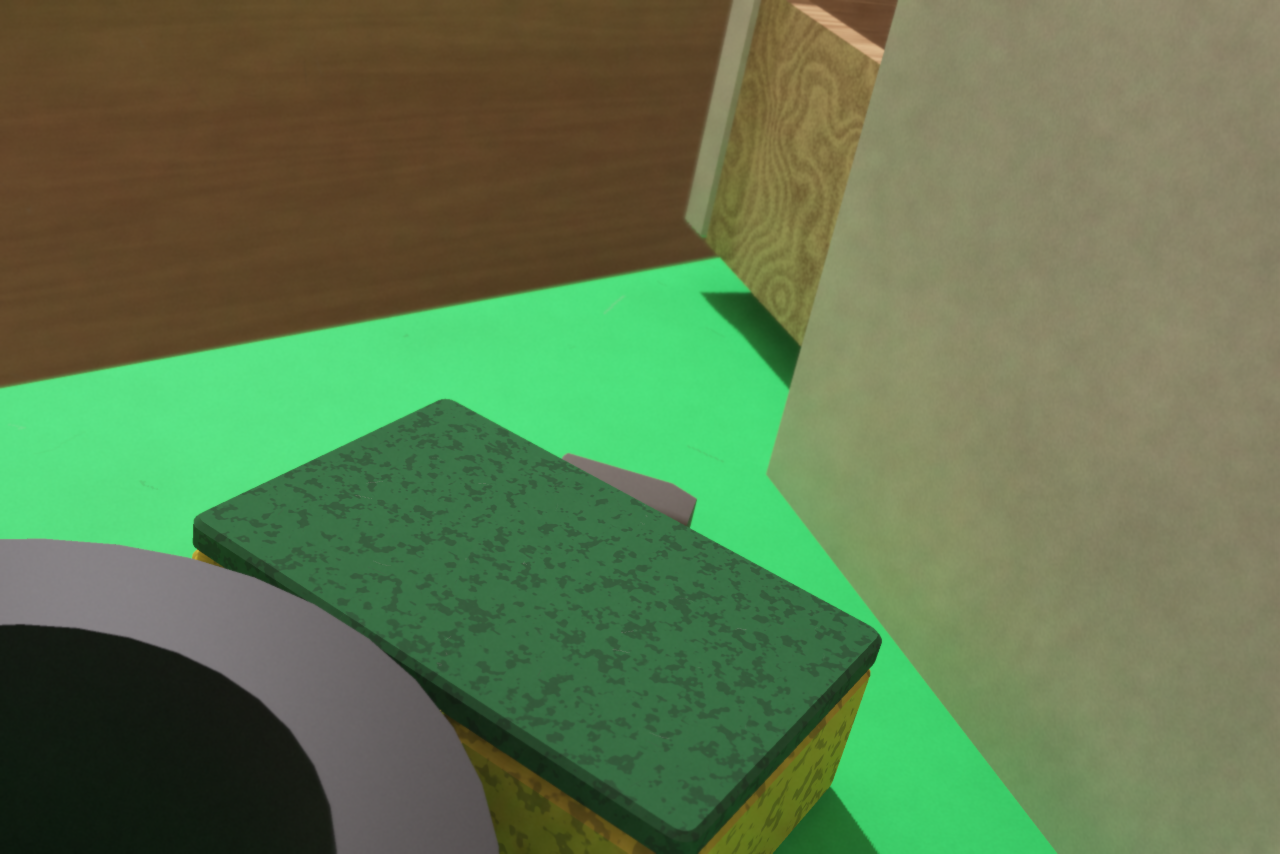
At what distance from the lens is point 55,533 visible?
0.268 metres

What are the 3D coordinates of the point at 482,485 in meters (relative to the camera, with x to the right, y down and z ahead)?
(-0.028, 0.010, 0.247)

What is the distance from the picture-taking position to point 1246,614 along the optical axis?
20.6 centimetres

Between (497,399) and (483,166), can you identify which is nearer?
(497,399)

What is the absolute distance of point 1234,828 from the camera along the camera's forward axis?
0.686ft

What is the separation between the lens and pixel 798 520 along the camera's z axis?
1.056 ft

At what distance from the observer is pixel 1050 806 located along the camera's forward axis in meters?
0.247

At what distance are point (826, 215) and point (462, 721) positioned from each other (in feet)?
0.633

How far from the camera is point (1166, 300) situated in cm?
21.8

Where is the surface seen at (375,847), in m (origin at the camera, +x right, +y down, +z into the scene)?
(-0.030, 0.047, 0.157)

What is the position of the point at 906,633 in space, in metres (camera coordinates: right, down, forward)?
(0.054, 0.042, 0.285)

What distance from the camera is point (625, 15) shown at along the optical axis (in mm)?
603

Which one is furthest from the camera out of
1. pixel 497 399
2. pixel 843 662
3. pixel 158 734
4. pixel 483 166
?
pixel 483 166

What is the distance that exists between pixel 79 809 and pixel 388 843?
2.42 inches

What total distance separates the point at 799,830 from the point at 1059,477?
0.075 m

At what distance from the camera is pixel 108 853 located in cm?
19.8

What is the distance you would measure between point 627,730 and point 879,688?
90 millimetres

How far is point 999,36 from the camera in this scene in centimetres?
25.2

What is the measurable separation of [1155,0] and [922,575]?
11.6 centimetres

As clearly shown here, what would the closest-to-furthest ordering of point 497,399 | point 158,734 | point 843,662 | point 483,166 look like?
1. point 158,734
2. point 843,662
3. point 497,399
4. point 483,166

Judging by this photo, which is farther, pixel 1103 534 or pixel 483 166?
pixel 483 166

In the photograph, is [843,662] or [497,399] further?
[497,399]
